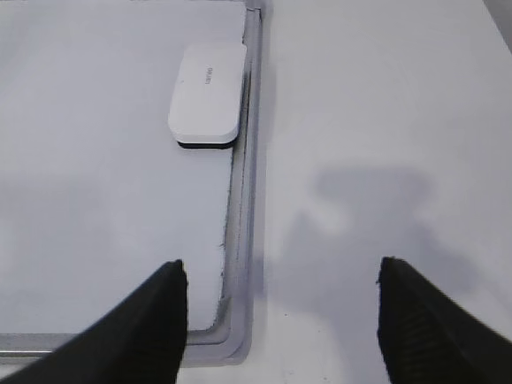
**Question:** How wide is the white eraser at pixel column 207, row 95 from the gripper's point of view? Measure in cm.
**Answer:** 6.2

